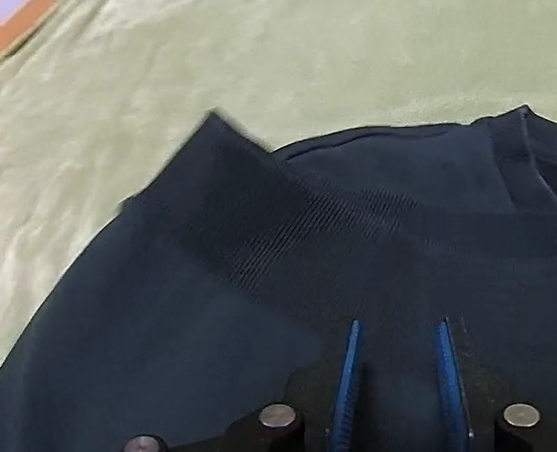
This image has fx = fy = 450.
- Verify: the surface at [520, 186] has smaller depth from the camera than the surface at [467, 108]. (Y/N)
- Y
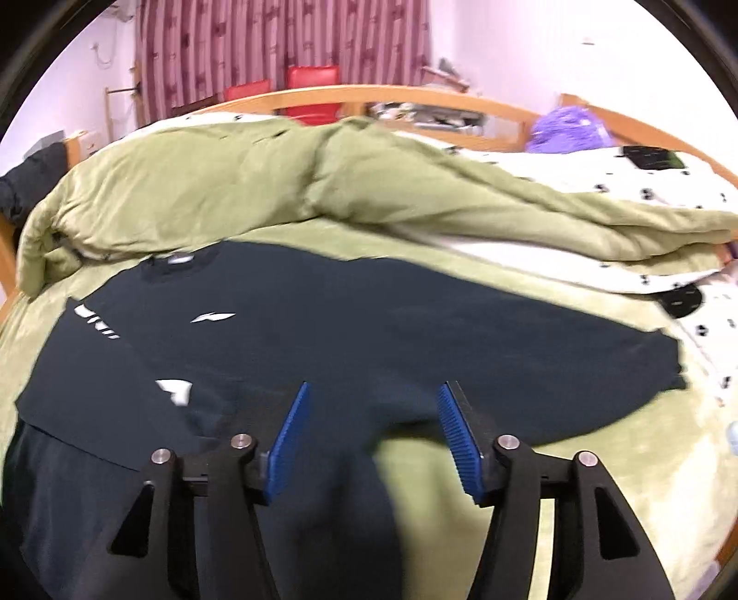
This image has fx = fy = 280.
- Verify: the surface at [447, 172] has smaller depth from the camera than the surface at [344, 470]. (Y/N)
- N
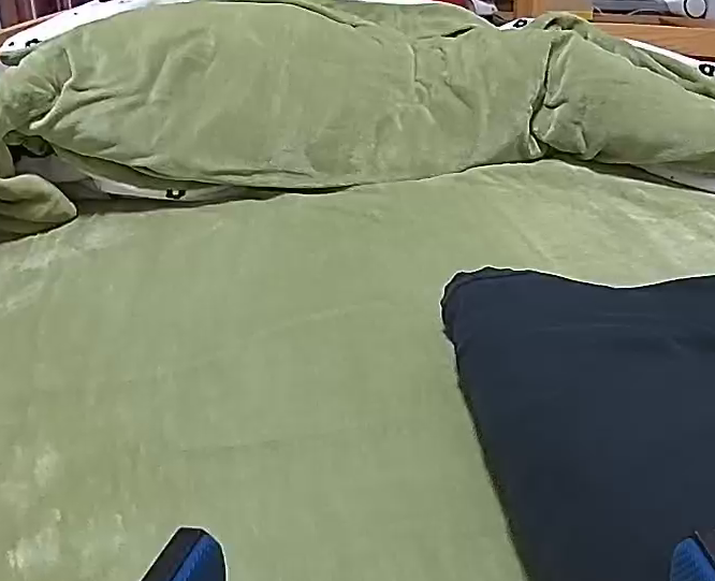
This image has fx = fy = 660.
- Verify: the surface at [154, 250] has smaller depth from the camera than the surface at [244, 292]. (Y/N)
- N
